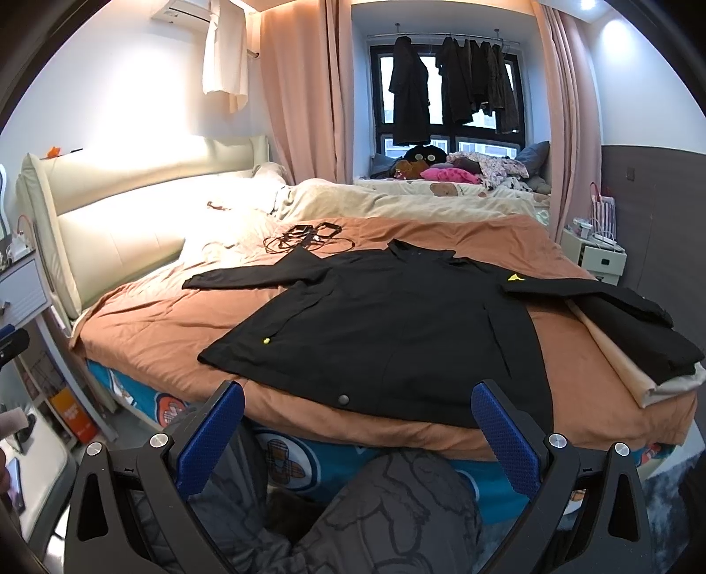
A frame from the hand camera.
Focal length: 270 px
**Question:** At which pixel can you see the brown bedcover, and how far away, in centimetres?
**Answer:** 159,318, 59cm

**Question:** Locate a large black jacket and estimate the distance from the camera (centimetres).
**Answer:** 388,327, 50cm

